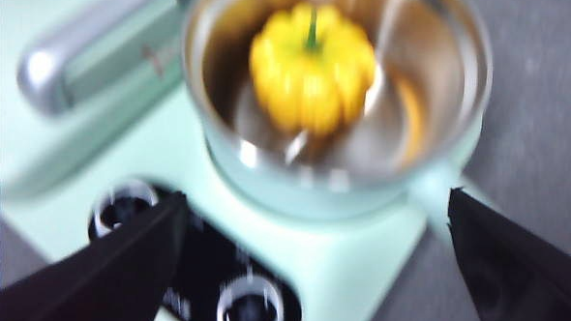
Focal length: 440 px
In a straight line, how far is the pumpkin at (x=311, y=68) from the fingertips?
13.9 cm
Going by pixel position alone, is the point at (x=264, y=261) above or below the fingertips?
below
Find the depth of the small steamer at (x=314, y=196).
20.3 cm
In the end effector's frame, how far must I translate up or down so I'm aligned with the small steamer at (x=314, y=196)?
down by 4.3 cm
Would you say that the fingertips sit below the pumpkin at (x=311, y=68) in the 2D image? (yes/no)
yes
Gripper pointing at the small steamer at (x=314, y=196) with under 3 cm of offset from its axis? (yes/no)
no
